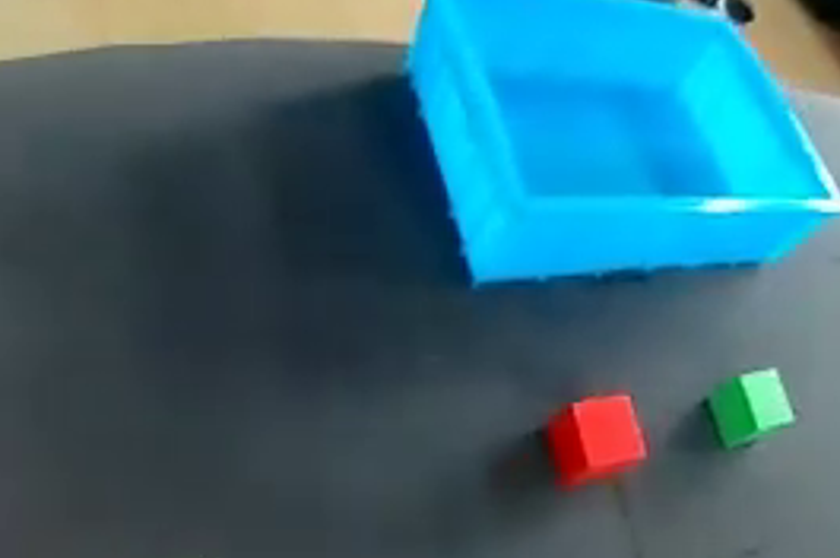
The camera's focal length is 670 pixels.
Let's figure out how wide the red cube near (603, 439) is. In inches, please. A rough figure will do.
I'd say 2 inches.

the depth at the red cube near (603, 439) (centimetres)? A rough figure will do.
It's roughly 28 centimetres from the lens.

